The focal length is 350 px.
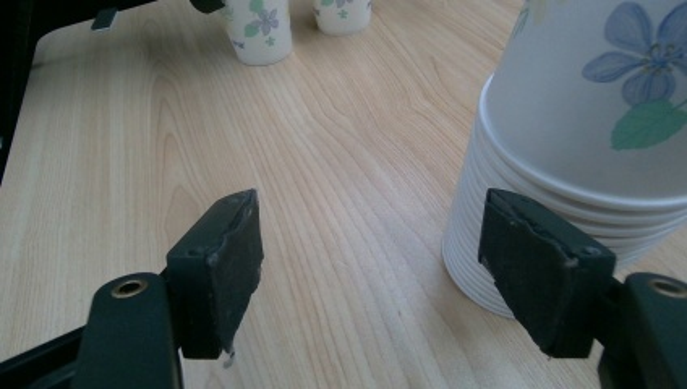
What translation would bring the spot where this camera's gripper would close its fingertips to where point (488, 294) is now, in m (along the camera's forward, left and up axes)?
(0.050, -0.058, -0.040)

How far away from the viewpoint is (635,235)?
10.4 centimetres

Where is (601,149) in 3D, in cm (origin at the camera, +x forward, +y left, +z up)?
(8.7, -6.4, 1.1)

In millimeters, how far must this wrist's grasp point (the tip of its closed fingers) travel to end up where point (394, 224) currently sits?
97

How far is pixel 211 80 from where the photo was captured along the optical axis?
0.314m

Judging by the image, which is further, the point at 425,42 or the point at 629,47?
the point at 425,42

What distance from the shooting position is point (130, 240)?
218mm

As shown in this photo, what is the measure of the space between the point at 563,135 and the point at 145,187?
0.815ft

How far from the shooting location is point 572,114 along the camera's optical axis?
0.086m

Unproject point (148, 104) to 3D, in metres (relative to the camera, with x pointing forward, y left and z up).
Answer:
(0.303, 0.168, 0.077)

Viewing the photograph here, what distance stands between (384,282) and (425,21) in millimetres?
268

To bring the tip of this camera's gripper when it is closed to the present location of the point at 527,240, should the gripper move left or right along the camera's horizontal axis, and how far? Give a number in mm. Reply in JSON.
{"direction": "right", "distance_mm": 32}

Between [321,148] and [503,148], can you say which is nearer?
[503,148]

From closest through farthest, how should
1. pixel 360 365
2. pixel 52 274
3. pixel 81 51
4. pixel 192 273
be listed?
1. pixel 192 273
2. pixel 360 365
3. pixel 52 274
4. pixel 81 51

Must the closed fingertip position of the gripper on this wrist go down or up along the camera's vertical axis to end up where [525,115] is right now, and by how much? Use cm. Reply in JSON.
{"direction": "up", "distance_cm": 2.8}

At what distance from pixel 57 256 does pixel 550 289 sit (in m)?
0.264

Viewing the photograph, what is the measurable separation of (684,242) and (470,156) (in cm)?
15.5

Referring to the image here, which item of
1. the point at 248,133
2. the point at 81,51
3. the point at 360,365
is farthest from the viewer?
the point at 81,51

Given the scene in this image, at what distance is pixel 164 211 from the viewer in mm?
229

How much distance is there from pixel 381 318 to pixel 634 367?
12.2 cm

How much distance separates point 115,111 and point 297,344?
0.261m

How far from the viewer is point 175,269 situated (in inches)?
2.59

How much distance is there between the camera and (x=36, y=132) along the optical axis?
29.6 centimetres

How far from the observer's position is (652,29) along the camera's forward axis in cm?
6.9

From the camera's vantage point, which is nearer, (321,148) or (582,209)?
(582,209)

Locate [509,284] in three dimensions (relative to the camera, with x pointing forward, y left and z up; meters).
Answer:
(0.088, -0.042, -0.023)

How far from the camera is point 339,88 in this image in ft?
0.946
